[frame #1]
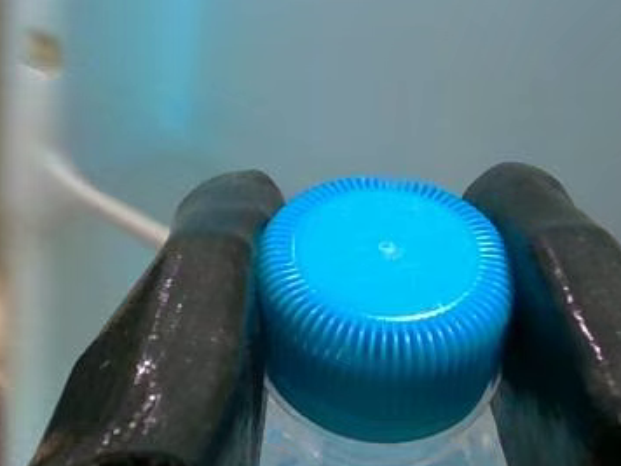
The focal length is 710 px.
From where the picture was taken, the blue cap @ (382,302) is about 7 cm away.
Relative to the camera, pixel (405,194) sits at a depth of 9 cm.
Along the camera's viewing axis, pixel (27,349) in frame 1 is 33 cm out.
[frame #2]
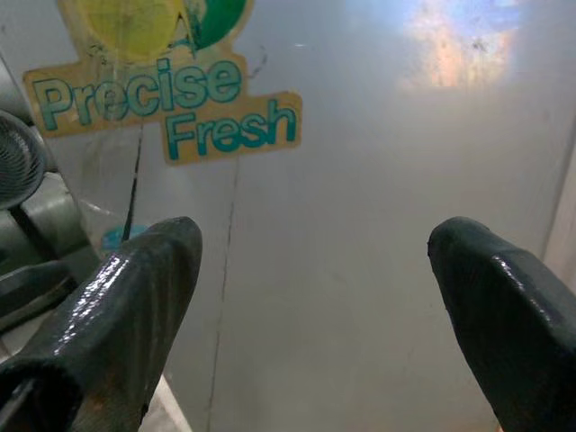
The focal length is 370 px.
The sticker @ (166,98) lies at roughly 24 cm from the camera.
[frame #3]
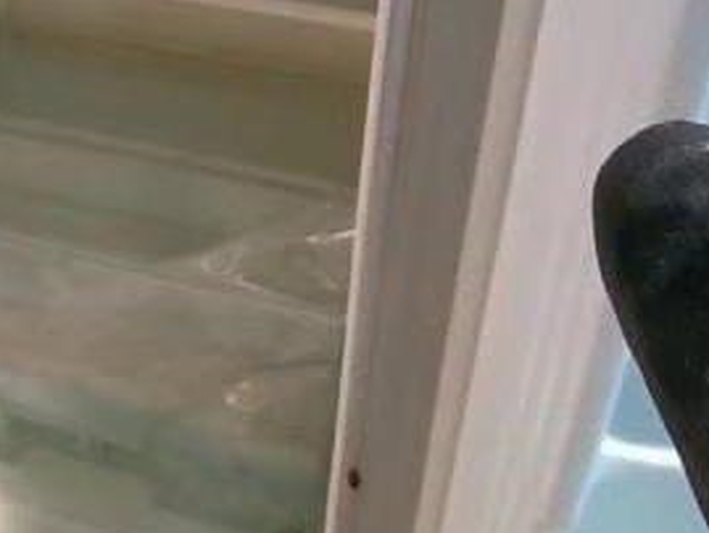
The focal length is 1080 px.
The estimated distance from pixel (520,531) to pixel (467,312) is 7 cm.
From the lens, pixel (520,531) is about 37 cm away.
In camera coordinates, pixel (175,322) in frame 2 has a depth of 8 cm.
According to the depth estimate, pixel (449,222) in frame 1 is 8 cm from the camera.
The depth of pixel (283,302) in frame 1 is 8 cm.
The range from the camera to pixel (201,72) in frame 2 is 24 cm.
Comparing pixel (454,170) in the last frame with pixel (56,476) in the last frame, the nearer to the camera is pixel (454,170) in the last frame.
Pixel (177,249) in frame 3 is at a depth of 62 cm.
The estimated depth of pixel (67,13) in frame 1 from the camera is 26 cm.
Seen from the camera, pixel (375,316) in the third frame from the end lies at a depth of 7 cm.
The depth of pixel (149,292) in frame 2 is 7 cm.
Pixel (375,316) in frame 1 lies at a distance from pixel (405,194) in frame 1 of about 2 cm.
